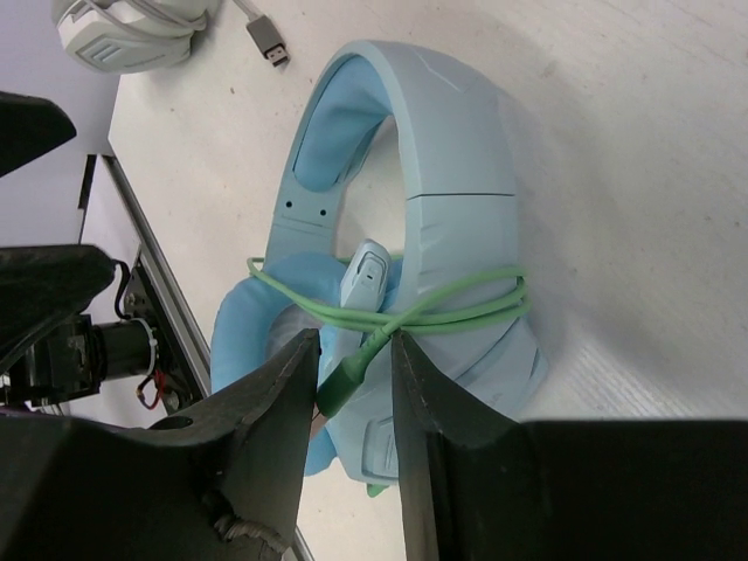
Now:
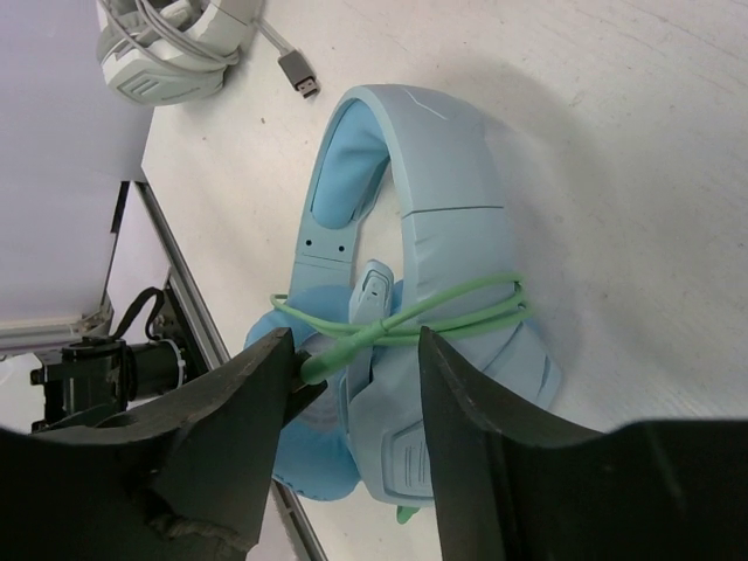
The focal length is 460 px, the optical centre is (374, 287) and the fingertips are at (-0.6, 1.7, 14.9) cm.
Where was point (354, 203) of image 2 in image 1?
[340, 166]
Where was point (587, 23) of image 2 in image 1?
out of view
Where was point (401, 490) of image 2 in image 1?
[378, 471]
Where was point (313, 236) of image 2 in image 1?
[294, 198]
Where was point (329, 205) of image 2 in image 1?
[313, 166]
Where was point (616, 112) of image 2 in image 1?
[588, 82]
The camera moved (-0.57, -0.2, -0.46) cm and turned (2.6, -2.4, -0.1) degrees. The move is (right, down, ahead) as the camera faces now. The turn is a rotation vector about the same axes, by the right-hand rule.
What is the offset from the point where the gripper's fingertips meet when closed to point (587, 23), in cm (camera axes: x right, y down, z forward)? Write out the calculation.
In image 1: out of view, so can't triangulate
Depth by eye ≈ 20.1 cm
Right of the camera ≈ 9.5 cm
Down from the camera ≈ -11.7 cm
Offset = (right, down, depth) - fingertips = (9.5, -11.7, 20.1) - (-0.6, 1.7, 14.9) = (10.1, -13.4, 5.2) cm
Between the fingers? no
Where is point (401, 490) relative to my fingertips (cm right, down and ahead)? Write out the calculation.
In image 1: (378, 471)
Lens distortion: small
With the camera's turn undone = (378, 471) rotated by (-2.6, 2.4, 0.1) degrees = (397, 496)
Parallax in y = 496 - 490 = 6 px, too small to triangulate
Depth by eye ≈ 19.7 cm
Right of the camera = (x - centre x) × depth / focal length = (401 - 374) × 19.7 / 460 = 1.2 cm
Down from the camera = (y - centre y) × depth / focal length = (490 - 287) × 19.7 / 460 = 8.7 cm
Offset = (right, down, depth) - fingertips = (1.2, 8.7, 19.7) - (-0.6, 1.7, 14.9) = (1.8, 7.0, 4.8) cm
Between the fingers? no
